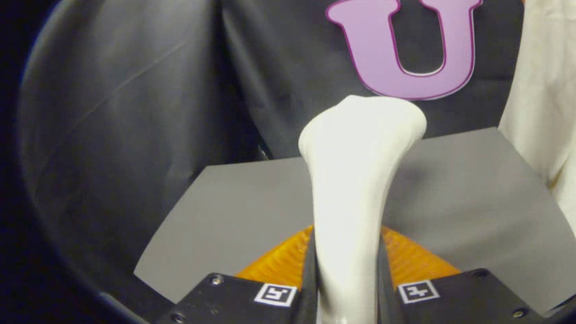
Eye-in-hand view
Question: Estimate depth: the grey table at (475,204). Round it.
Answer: About 7 in.

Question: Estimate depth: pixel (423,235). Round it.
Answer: About 7 in.

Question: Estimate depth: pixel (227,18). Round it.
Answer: About 17 in.

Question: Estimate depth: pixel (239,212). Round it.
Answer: About 13 in.

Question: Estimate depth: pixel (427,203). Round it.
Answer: About 8 in.

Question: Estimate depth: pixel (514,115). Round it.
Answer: About 7 in.

